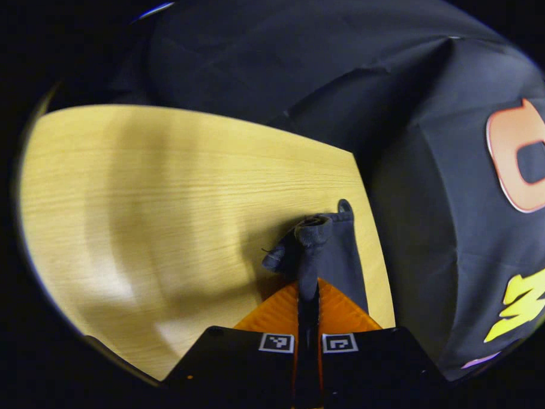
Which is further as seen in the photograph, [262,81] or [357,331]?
[262,81]

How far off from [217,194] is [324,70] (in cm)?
49.2

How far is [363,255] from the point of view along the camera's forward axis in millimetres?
318

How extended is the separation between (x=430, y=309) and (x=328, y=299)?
44.9cm

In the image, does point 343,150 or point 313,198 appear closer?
point 313,198

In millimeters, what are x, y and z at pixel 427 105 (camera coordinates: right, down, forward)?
(320, -255, 259)

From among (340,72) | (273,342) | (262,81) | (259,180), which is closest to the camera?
(273,342)

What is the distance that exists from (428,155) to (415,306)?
42.5 cm

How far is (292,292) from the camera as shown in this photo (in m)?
0.122

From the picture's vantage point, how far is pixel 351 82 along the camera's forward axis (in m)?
0.384

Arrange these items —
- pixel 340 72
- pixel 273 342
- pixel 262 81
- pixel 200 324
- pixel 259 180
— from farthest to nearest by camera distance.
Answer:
pixel 262 81 > pixel 340 72 > pixel 259 180 > pixel 200 324 > pixel 273 342

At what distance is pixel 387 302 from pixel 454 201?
1.047 feet

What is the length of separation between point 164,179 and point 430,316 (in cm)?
60.8

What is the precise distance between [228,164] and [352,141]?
0.378 meters

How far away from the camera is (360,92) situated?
0.384 m

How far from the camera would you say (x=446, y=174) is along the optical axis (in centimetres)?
26.0

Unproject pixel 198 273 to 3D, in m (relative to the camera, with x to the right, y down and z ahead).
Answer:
(-0.059, 0.058, 0.130)

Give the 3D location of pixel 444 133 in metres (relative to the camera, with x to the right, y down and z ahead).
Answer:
(0.340, -0.173, 0.247)

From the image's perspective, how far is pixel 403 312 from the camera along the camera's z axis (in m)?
0.347

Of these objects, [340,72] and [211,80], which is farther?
[211,80]

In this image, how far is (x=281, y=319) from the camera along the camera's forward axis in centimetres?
8.8

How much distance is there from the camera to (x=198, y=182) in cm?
15.2

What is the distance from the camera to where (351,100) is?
410 mm
